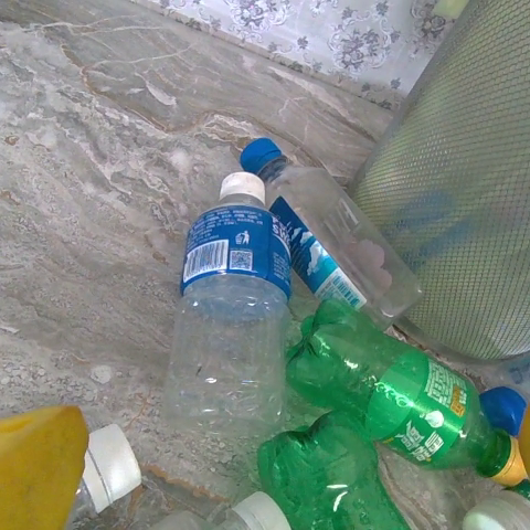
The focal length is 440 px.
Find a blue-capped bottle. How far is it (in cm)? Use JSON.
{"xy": [345, 260], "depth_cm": 27.5}
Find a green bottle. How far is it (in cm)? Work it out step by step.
Position in the image: (413, 403)
Edges: (387, 443), (437, 362)
Apparent size = √((437 - 387)² + (443 - 362)²) = 95 px
Physical size ≈ 5.4 cm
Distance from the camera = focal length · physical size / apparent size = 440 · 5.4 / 95 = 25.0 cm
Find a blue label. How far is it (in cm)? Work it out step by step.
Position in the image: (234, 240)
Edges: (187, 248), (288, 251)
Apparent size = √((288 - 187)² + (251 - 248)²) = 101 px
Physical size ≈ 5.8 cm
Distance from the camera = focal length · physical size / apparent size = 440 · 5.8 / 101 = 25.3 cm
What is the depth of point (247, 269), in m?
0.230
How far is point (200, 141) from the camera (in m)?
0.350
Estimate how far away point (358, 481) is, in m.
0.204
